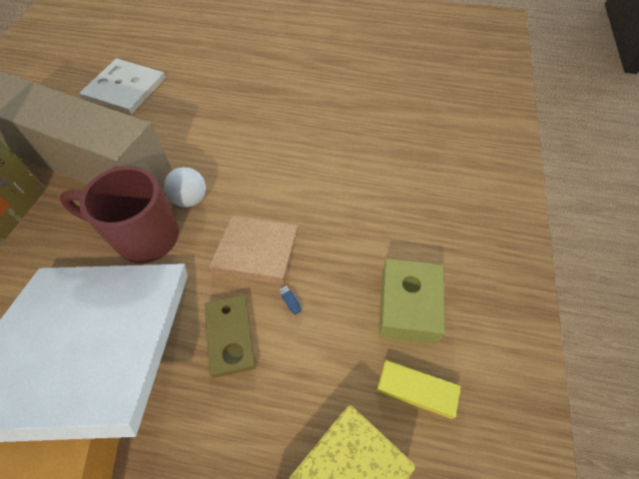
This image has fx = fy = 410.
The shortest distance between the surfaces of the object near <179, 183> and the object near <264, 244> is 3.7 cm.
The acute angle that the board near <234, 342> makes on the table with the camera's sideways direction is 77 deg.
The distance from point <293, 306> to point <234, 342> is 6.2 cm.
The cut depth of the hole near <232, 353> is 0.8 cm.
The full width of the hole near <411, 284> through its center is 1.7 cm.
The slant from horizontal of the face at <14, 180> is 90 deg.
